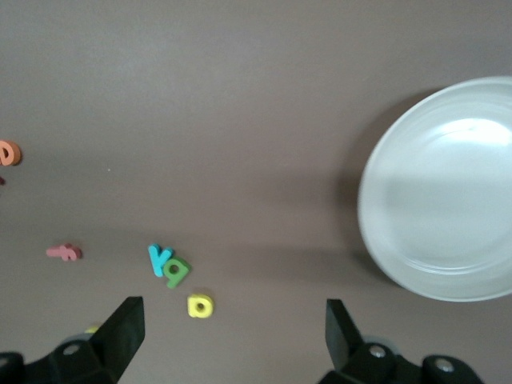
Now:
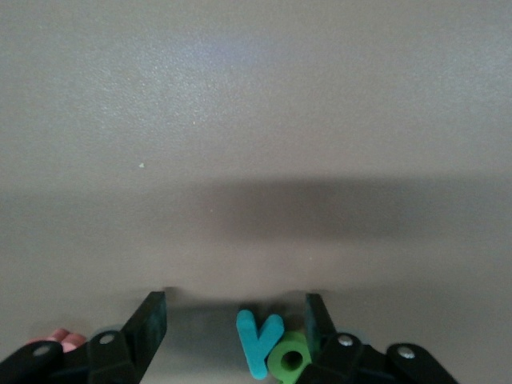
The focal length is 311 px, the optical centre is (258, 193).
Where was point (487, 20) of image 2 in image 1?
[269, 119]
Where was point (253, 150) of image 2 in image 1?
[160, 168]
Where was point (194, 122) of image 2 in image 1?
[134, 152]
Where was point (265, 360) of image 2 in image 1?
[161, 267]
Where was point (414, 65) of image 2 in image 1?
[235, 136]
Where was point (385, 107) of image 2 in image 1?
[222, 154]
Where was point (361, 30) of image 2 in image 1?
[211, 117]
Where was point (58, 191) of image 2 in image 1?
[69, 177]
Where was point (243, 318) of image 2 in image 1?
[152, 246]
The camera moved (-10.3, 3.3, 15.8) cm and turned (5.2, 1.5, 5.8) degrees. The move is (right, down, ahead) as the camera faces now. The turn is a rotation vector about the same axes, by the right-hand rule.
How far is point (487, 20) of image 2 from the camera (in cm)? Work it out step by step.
Match in image 1: (269, 119)
Lens distortion: small
Without the rotation = (269, 119) rotated by (-5.2, -1.5, -5.8) degrees = (255, 148)
Shift in x = 255 − 487 = -232 px
Pixels from centre = 255 − 258 = -3 px
Depth = (focal length × move right − pixels from centre × move ahead) / shift = (311 × (-10.3) − (-3) × 15.8) / (-232) = (-3203.3 − (-47.4)) / (-232) = -3155.9 / (-232) = 13.6 cm
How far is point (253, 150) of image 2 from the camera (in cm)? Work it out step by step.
Match in image 1: (160, 168)
Lens distortion: small
Without the rotation = (160, 168) rotated by (-5.2, -1.5, -5.8) degrees = (151, 207)
Shift in x = 151 − 253 = -102 px
Pixels from centre = 151 − 258 = -107 px
Depth = (focal length × move right − pixels from centre × move ahead) / shift = (311 × (-10.3) − (-107) × 15.8) / (-102) = (-3203.3 − (-1690.6)) / (-102) = -1512.7 / (-102) = 14.8 cm
